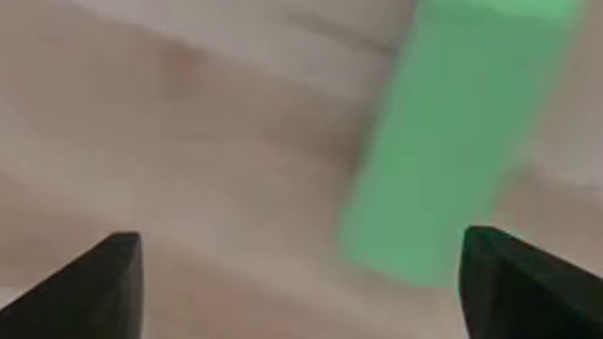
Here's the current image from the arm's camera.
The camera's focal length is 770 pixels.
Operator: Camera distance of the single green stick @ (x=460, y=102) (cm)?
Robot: 12.0cm
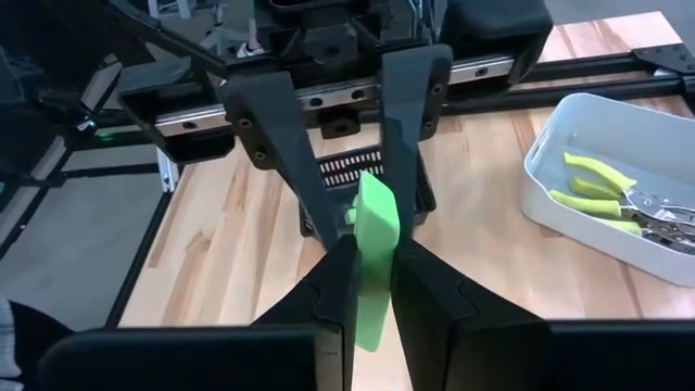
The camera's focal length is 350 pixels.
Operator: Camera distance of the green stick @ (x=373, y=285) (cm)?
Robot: 10.2cm
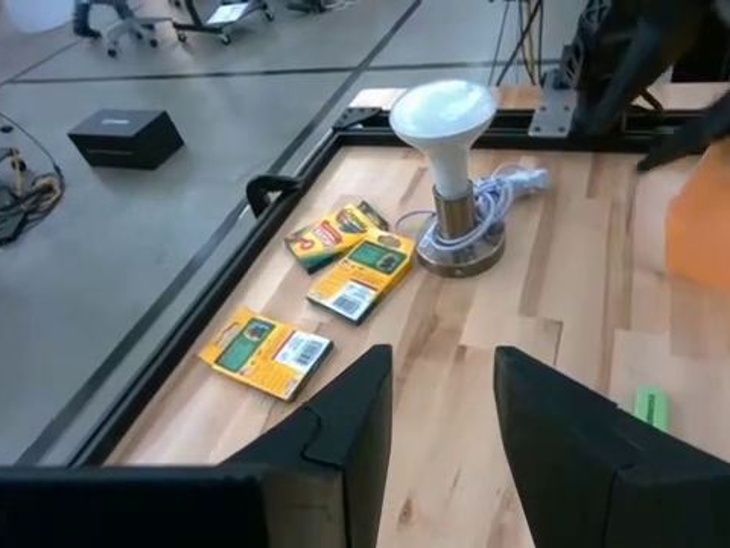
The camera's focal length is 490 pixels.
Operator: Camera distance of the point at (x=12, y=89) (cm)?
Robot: 428.0cm
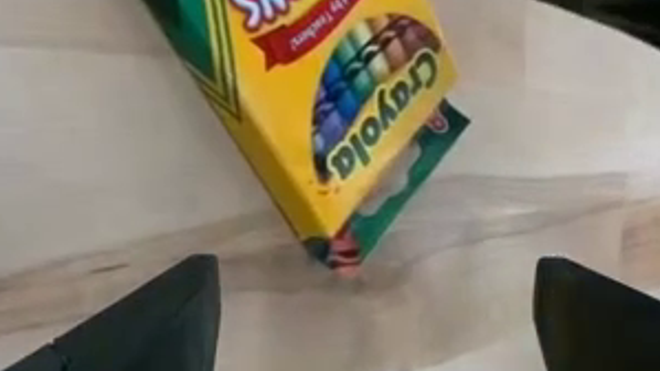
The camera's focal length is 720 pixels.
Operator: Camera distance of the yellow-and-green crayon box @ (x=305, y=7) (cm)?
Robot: 16.8cm
